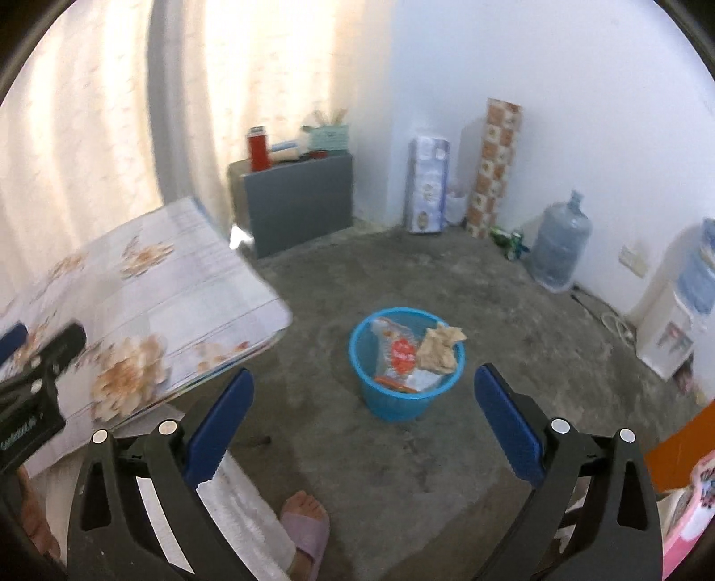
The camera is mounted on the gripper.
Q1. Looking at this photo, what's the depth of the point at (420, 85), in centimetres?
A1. Approximately 101.4 centimetres.

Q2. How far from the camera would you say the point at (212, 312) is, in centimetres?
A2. Maybe 26.9 centimetres.

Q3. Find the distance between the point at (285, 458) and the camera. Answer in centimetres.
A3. Somewhere near 54.0 centimetres.

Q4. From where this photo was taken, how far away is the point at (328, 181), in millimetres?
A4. 1173 millimetres or so.

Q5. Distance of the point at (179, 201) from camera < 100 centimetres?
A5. yes

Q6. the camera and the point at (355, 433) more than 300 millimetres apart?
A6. yes

